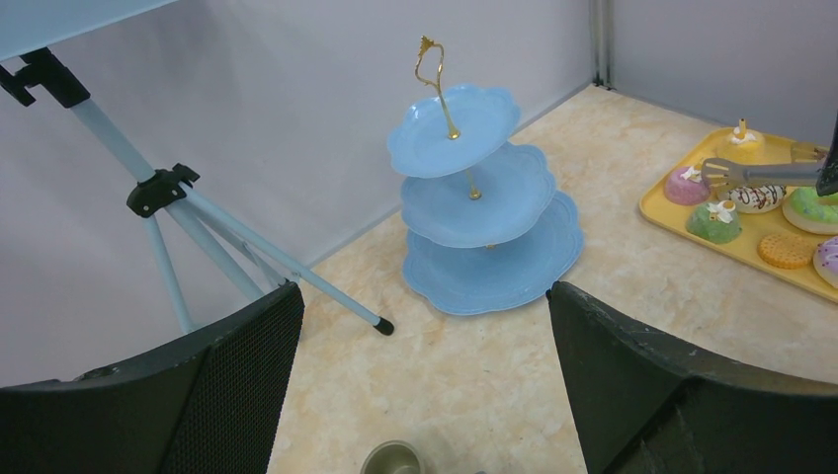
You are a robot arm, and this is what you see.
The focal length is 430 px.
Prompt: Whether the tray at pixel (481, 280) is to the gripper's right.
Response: yes

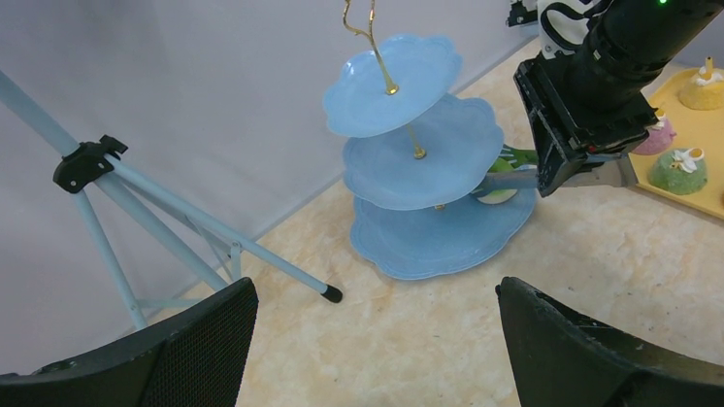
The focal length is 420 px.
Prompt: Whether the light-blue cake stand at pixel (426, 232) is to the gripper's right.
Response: yes

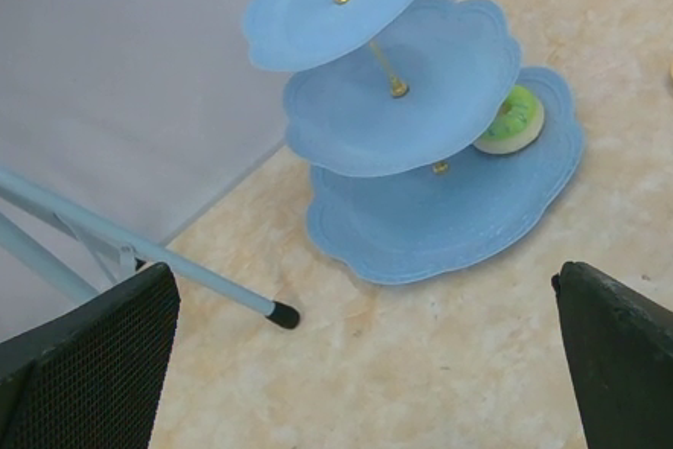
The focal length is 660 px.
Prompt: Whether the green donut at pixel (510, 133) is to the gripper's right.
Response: yes

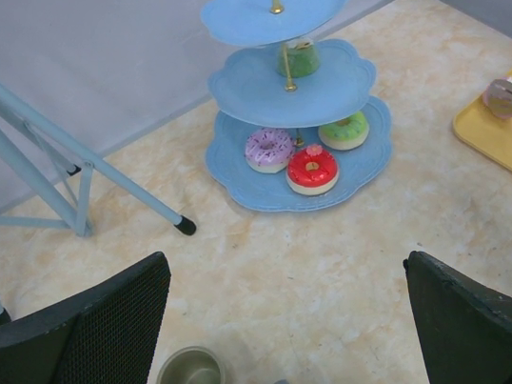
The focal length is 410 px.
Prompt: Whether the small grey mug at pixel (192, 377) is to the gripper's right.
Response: no

